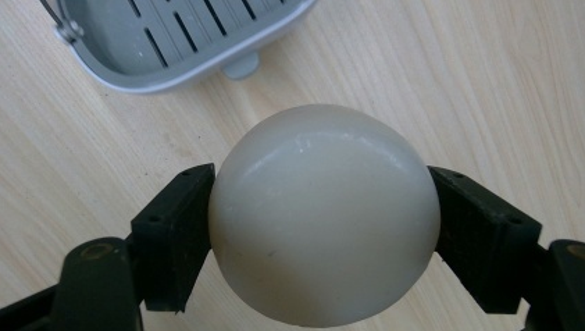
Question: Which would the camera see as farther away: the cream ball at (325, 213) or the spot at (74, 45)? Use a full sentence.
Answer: Ranking the cream ball at (325, 213) and the spot at (74, 45) by depth, the farther comes out as the spot at (74, 45).

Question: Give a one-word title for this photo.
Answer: Grasping

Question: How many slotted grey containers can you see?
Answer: Just one

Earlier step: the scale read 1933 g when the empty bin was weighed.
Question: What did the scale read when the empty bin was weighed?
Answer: 1933 g

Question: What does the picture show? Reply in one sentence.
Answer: Two black gripper fingers are on either side of a smooth, rounded off-white object above a light wood-grain surface, with part of a grey slotted basket at the top.

